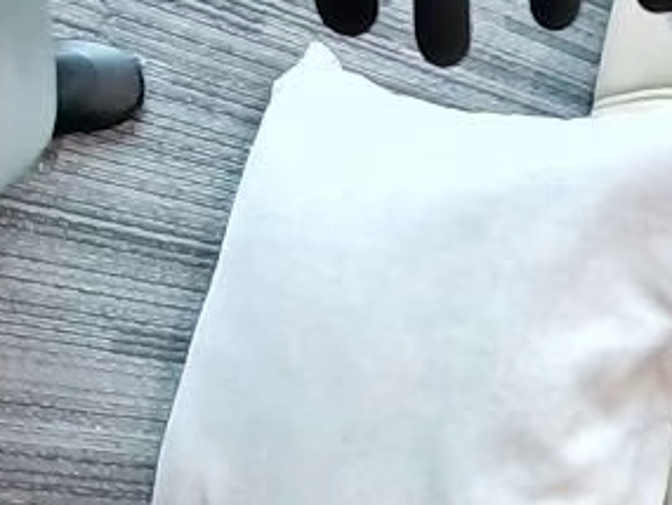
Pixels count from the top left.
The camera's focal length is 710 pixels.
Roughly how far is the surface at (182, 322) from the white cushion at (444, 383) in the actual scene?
29.1 cm.
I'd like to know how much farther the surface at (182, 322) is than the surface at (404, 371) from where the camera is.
22.5 cm.
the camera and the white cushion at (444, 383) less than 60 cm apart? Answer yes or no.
Yes.
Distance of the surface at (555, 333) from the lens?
33.0 cm.
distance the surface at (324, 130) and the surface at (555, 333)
23.2 cm.
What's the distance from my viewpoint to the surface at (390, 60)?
61.8 cm.
